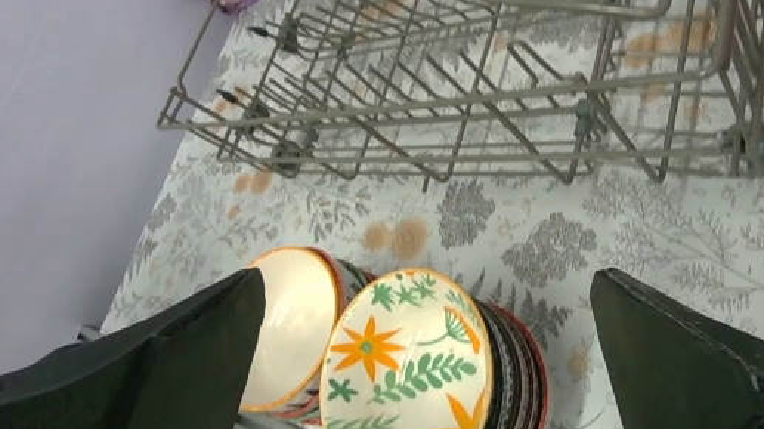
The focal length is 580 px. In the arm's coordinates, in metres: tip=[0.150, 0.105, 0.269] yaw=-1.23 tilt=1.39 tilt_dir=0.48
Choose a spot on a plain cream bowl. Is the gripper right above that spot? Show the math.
Plain cream bowl: pixel (293, 317)
Spot straight below the gripper: (698, 379)
Error right in the image ≈ -0.002 m
Error up in the image ≈ -0.024 m (measured in the arm's xy plane; from this camera angle, the point appears above the landing spot)
Image right, in the arm's axes = (cos(yaw), sin(yaw)) = (cos(-1.23), sin(-1.23)) = (0.334, -0.942)
Image up, in the arm's axes = (-sin(yaw), cos(yaw)) = (0.942, 0.334)
Move = error right × image right + error up × image up = -0.002 × (0.334, -0.942) + (-0.024) × (0.942, 0.334) = (-0.023, -0.006) m
New position = tip + move = (0.150, 0.105) + (-0.023, -0.006) = (0.127, 0.099) m
Length of the move = √((-0.023)² + (-0.006)²) = 0.024 m
Lined up (within 0.02 m)? 0.024 ≥ 0.02, so no
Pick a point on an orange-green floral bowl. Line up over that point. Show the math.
Orange-green floral bowl: pixel (405, 385)
Spot straight below the gripper: (698, 379)
Error right in the image ≈ -0.158 m
Error up in the image ≈ 0.001 m
Image right, in the arm's axes = (cos(yaw), sin(yaw)) = (cos(-1.23), sin(-1.23)) = (0.334, -0.942)
Image up, in the arm's axes = (-sin(yaw), cos(yaw)) = (0.942, 0.334)
Move = error right × image right + error up × image up = -0.158 × (0.334, -0.942) + 0.001 × (0.942, 0.334) = (-0.052, 0.149) m
New position = tip + move = (0.150, 0.105) + (-0.052, 0.149) = (0.098, 0.254) m
Length of the move = √((-0.052)² + 0.149²) = 0.158 m
Lined up to begin with (within 0.02 m)? 0.158 ≥ 0.02, so no
